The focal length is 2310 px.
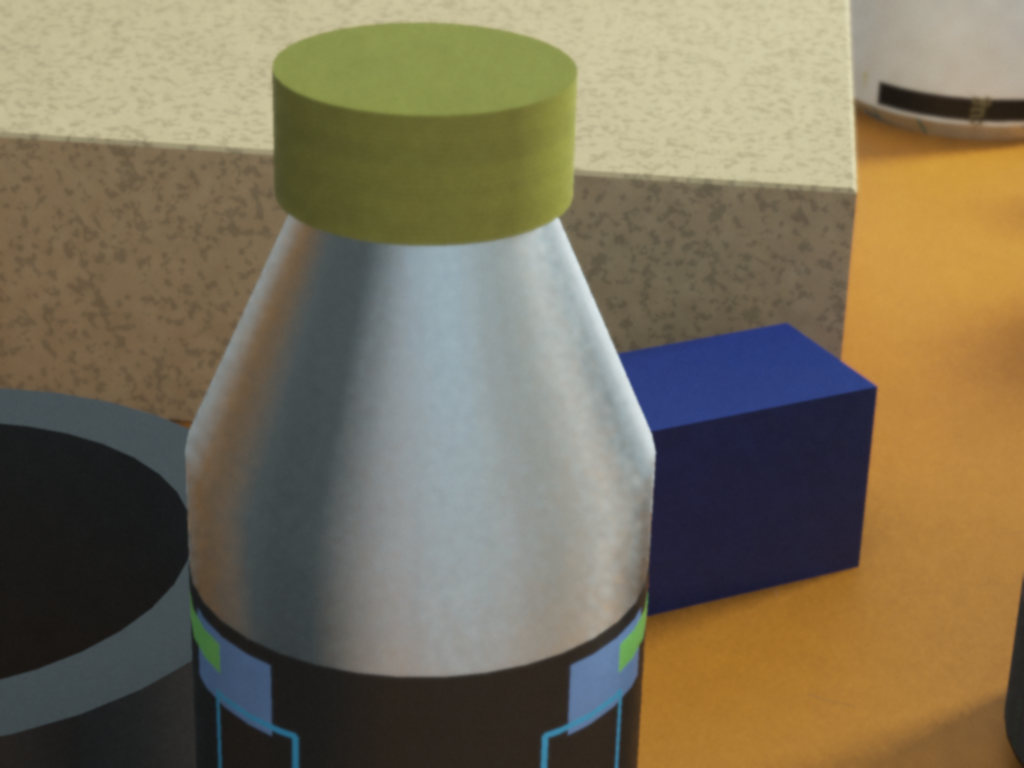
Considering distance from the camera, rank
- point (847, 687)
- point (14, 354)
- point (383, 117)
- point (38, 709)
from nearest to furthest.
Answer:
point (383, 117), point (38, 709), point (847, 687), point (14, 354)

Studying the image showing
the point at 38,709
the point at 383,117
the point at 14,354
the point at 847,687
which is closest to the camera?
the point at 383,117

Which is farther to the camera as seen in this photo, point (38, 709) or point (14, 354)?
point (14, 354)

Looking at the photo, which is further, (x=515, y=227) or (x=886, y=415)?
(x=886, y=415)

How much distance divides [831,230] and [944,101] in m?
0.207

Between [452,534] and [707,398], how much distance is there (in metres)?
0.174

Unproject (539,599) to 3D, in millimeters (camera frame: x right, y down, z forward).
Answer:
(3, 21, 229)

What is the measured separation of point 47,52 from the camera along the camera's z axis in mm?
482

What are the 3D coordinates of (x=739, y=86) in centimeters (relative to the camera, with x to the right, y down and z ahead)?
(4.7, -6.1, 47.4)

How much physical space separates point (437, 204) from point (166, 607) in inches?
4.08

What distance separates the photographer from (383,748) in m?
0.232

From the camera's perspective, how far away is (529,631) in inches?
9.04

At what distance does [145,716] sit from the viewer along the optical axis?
0.287 metres

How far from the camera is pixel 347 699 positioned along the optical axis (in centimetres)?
23.1

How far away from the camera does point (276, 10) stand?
0.515 metres

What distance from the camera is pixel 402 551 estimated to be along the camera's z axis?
0.223 meters

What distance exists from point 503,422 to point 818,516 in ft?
0.621

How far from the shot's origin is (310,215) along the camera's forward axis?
223 mm

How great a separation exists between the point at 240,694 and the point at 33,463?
0.405 feet

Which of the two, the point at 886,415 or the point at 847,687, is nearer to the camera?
the point at 847,687

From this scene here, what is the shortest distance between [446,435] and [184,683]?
0.083 metres

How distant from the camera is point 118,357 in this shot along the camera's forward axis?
45.4cm

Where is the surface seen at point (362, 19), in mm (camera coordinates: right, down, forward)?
(-33, -80, 510)
